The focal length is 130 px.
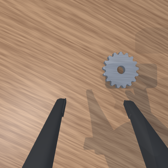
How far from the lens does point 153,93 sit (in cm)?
21.5

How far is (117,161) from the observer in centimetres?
20.1

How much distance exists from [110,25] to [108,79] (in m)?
0.095

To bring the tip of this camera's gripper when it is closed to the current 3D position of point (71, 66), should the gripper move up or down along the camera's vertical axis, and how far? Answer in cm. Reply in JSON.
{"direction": "up", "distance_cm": 4.3}

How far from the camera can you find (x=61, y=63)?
0.205 meters

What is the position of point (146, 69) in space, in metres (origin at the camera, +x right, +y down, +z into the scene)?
(0.105, -0.025, 0.217)

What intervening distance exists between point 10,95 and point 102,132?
0.153 metres

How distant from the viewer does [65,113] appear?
0.200 m

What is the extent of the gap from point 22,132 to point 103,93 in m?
0.138

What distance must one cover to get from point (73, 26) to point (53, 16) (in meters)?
0.037

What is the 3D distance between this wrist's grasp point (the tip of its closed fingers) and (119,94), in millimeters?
113

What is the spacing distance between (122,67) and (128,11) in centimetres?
9.9

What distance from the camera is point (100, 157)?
7.85 inches

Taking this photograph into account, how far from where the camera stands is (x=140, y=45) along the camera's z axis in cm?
21.9

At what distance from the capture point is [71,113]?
20.1cm

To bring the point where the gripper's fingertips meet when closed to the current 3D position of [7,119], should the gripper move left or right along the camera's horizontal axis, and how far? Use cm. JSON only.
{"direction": "left", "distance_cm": 12.4}

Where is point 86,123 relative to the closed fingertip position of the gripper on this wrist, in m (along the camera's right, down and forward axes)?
(-0.005, 0.048, 0.094)

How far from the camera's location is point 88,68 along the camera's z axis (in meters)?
0.208

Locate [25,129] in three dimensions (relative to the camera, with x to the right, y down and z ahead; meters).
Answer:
(-0.087, 0.068, 0.193)

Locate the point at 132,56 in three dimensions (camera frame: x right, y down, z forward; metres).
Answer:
(0.082, -0.047, 0.217)

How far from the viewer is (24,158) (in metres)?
0.190

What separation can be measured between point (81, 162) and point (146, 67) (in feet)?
0.606
